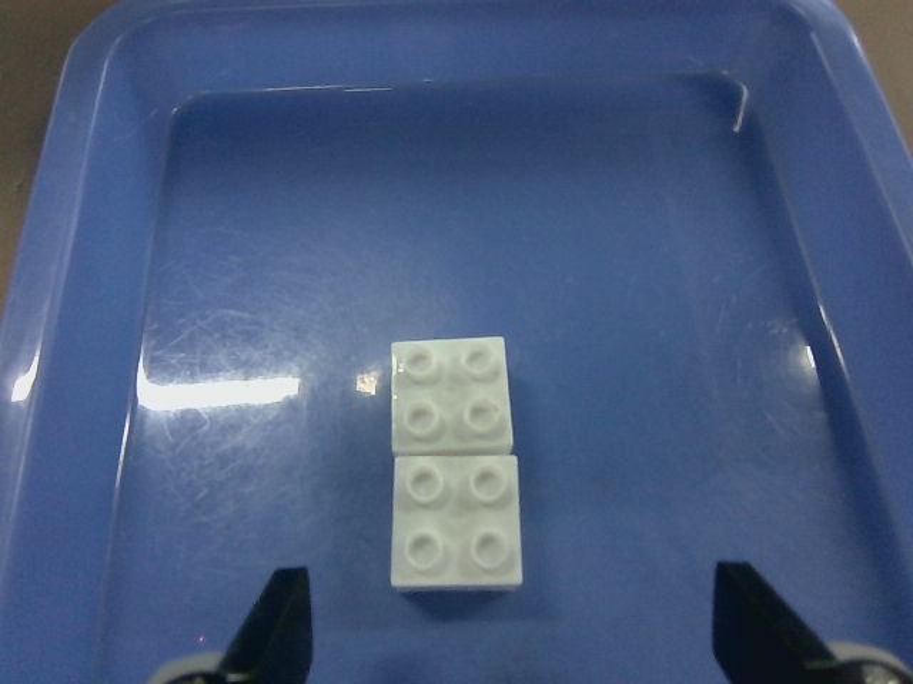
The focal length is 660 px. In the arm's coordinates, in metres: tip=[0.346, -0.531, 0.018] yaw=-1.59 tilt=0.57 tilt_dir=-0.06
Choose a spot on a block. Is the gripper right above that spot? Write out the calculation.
Block: at (454, 502)
Where the gripper would land: (508, 586)
Error right in the image: about -0.013 m
Error up in the image: about 0.021 m
Image right, in the arm's axes = (cos(yaw), sin(yaw)) = (cos(-1.59), sin(-1.59)) = (-0.019, -1.000)
Image up, in the arm's axes = (-sin(yaw), cos(yaw)) = (1.000, -0.019)
Move = error right * image right + error up * image up = -0.013 * (-0.019, -1.000) + 0.021 * (1.000, -0.019) = (0.021, 0.013) m
Goal = tip + move = (0.346, -0.531) + (0.021, 0.013) = (0.367, -0.518) m
Length of the move = sqrt(0.021^2 + 0.013^2) = 0.025 m
Lined up (within 0.02 m)? 0.025 >= 0.02, so no
